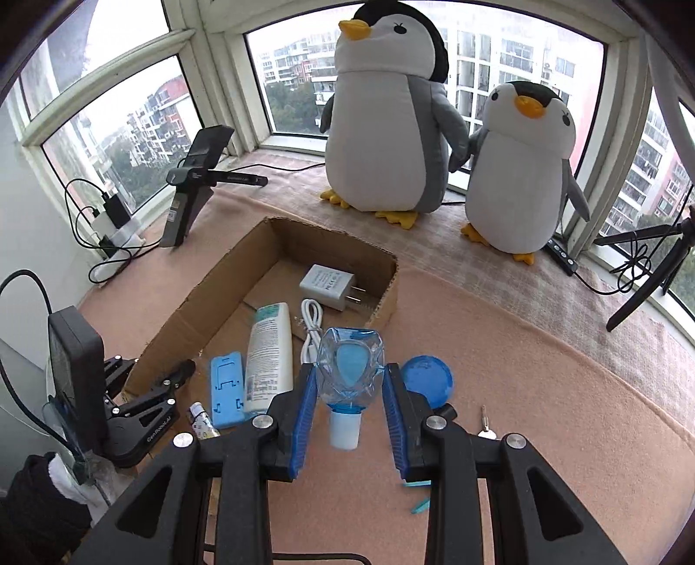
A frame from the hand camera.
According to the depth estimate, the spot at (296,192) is 41.9 cm from the camera.
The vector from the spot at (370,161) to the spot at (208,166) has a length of 25.7 cm.
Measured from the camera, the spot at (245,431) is 7.1 cm away.
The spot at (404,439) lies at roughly 7.4 cm from the camera.
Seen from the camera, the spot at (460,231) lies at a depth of 32.8 cm.
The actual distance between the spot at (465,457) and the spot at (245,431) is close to 6.5 cm.
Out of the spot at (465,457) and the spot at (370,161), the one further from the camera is the spot at (370,161).
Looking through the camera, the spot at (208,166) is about 34.3 cm away.
